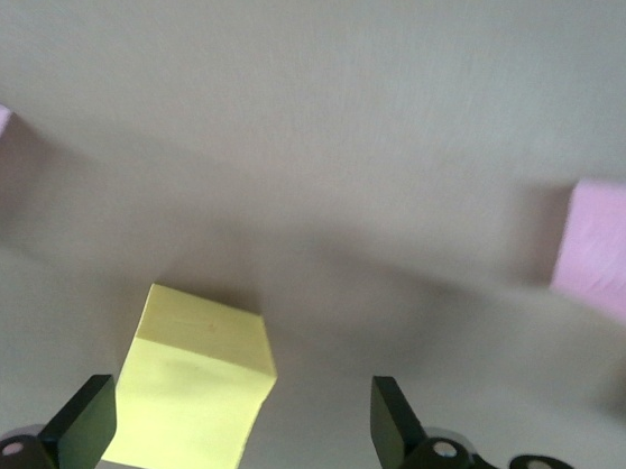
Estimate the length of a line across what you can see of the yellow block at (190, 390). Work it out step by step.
Physical span ~ 5.8 cm
Edges: (122, 369), (258, 411)
Span in the image = sqrt((258 - 122)**2 + (411 - 369)**2) = 142 px
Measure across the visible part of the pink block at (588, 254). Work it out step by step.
Physical span ~ 6.9 cm
Edges: (588, 181), (588, 304)
Span in the image = 304 - 181 = 123 px
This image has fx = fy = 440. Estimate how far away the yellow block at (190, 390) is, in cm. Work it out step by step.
Distance = focal length * physical span / span in the image = 440 * 5.8 / 142 = 18.0 cm
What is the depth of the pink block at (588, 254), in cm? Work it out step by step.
Distance = focal length * physical span / span in the image = 440 * 6.9 / 123 = 24.7 cm
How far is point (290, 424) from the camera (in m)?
0.26
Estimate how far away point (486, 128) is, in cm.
22.9
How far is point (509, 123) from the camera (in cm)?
23.0
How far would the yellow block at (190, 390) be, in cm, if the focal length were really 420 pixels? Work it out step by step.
Distance = focal length * physical span / span in the image = 420 * 5.8 / 142 = 17.2 cm
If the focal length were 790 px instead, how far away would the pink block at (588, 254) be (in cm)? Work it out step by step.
Distance = focal length * physical span / span in the image = 790 * 6.9 / 123 = 44.3 cm
